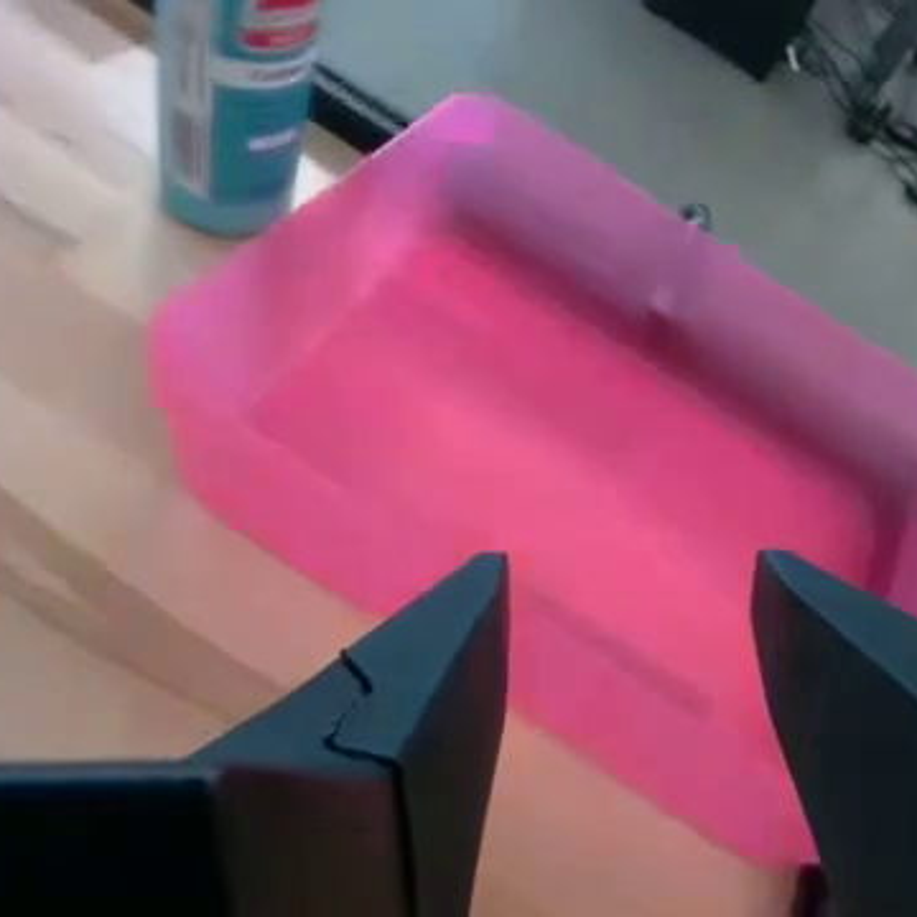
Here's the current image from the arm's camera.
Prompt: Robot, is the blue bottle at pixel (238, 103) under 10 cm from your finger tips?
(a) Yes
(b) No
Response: (b)

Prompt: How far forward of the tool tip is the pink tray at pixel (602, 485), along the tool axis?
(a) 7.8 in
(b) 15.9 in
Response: (a)

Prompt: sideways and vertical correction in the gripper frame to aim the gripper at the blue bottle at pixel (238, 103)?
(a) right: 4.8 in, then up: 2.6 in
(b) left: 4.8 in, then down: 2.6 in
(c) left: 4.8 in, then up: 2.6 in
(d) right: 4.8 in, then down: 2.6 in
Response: (c)

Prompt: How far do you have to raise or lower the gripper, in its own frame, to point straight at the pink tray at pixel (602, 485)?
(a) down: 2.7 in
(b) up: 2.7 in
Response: (a)

